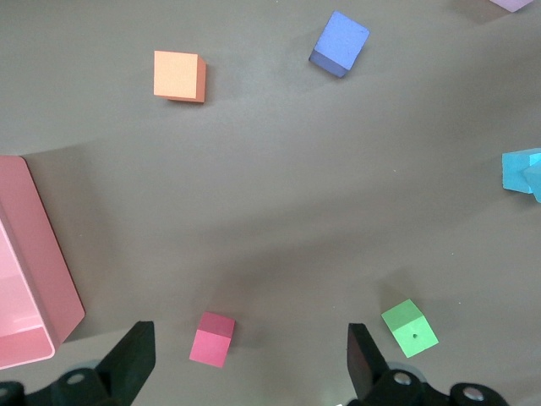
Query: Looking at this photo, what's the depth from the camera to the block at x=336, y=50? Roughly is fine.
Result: 46 cm
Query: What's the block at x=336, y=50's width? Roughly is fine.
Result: 6 cm
